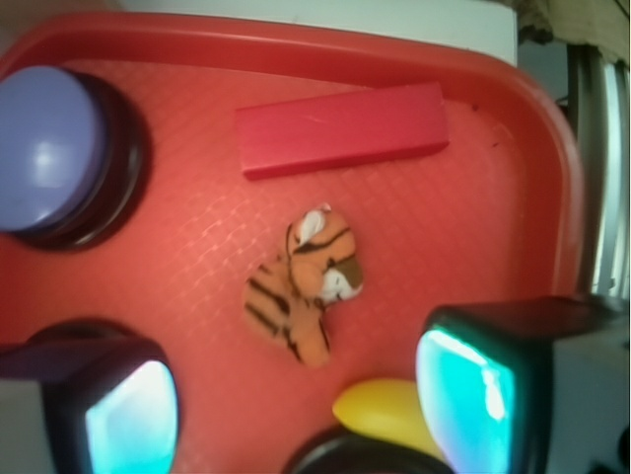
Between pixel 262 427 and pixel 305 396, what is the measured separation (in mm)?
25

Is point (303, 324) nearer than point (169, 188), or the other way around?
point (303, 324)

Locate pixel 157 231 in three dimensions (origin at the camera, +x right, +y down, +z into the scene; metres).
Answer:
(-0.068, -0.005, 0.154)

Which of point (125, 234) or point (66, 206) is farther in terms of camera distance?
point (125, 234)

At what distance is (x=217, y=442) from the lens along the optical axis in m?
0.148

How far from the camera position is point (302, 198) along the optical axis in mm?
152

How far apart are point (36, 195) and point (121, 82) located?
0.072 m

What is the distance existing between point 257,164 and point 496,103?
0.379ft

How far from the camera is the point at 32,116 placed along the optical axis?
0.401 ft

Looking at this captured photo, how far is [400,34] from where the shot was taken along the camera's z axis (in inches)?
6.25

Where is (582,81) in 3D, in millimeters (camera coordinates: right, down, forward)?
(143, -81, 148)

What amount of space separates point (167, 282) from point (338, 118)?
0.108m

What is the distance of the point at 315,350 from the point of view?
0.131 metres

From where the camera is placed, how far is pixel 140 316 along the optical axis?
0.152 meters

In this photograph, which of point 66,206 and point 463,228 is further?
point 463,228

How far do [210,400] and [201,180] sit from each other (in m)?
0.104

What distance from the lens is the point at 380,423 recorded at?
0.125 metres

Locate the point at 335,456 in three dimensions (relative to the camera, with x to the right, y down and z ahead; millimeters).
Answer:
(15, 88, 130)

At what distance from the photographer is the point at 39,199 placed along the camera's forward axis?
0.122 meters

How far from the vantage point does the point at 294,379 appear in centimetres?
14.9

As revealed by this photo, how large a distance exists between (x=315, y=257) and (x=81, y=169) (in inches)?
3.90
